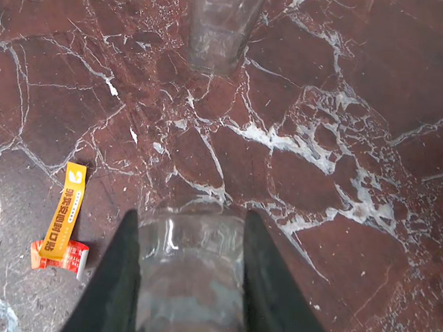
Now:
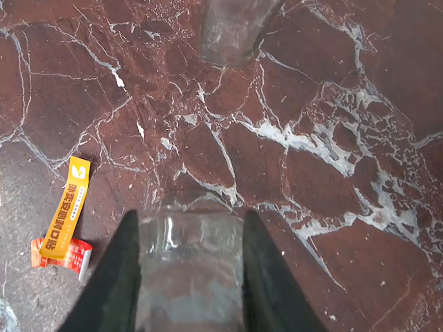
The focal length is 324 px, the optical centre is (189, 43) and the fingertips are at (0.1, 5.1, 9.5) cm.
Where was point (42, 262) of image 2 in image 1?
[41, 263]
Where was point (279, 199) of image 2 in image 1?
[265, 197]
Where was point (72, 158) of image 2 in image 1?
[69, 164]
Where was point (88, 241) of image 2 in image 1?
[85, 242]
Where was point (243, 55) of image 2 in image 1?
[229, 63]
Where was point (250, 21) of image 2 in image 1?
[234, 31]
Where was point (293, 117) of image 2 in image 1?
[277, 120]
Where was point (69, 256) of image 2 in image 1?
[67, 257]
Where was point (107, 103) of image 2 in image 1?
[101, 111]
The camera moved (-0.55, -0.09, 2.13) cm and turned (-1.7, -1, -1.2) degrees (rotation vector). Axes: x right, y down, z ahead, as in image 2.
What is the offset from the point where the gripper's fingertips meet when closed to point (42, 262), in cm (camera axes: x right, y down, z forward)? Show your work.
Match in image 1: (41, 263)
Lens distortion: small
Corrected for the turn = (41, 263) rotated by (1.7, 1, 1.2) degrees = (46, 245)
Shift in y = 245 - 262 = -17 px
Pixels from centre = 245 - 43 = 202 px
Depth = (focal length * move down - pixels from centre * move ahead) / shift = (324 * (-0.09) - 202 * 2.13) / (-17) = (-29.16 - 430.26) / (-17) = -459.42 / (-17) = 27.0 cm
Right of the camera ~ -12.2 cm
Down from the camera ~ 17.0 cm
Offset = (right, down, depth) - fingertips = (-12.2, 17.0, 27.0) - (0.1, 5.1, 9.5) = (-12.3, 11.9, 17.5) cm
Is that point where the fingertips would close? no
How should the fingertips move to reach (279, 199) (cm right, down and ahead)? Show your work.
Match in image 1: (265, 197)
Lens distortion: small
Corrected for the turn = (265, 197) rotated by (1.7, 1, 1.2) degrees = (267, 188)
Shift in x = 267 - 279 = -12 px
Pixels from centre = 267 - 189 = 78 px
Depth = (focal length * move right - pixels from centre * move ahead) / shift = (324 * (-0.55) - 78 * 2.13) / (-12) = (-178.2 - 166.14) / (-12) = -344.34 / (-12) = 28.7 cm
Right of the camera ~ 8.1 cm
Down from the camera ~ 12.9 cm
Offset = (right, down, depth) - fingertips = (8.1, 12.9, 28.7) - (0.1, 5.1, 9.5) = (8.0, 7.8, 19.2) cm
Is that point where the fingertips would close? no
